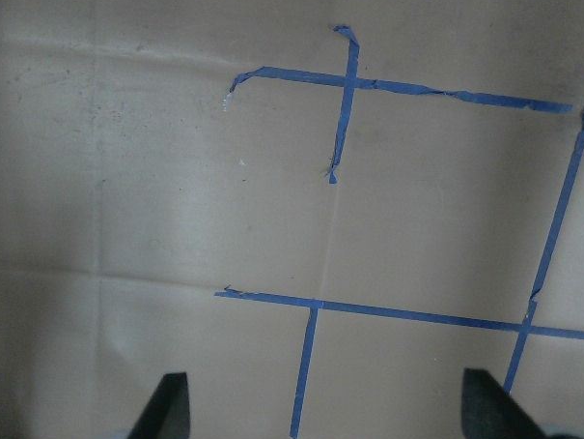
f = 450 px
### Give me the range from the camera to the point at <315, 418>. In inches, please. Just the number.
21.5

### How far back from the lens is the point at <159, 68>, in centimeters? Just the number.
43.9

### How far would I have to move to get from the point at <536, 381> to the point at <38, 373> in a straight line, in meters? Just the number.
0.593

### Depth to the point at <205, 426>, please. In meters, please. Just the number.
0.554

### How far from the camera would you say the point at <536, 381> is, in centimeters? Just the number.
52.7

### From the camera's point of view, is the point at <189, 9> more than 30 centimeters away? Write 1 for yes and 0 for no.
1

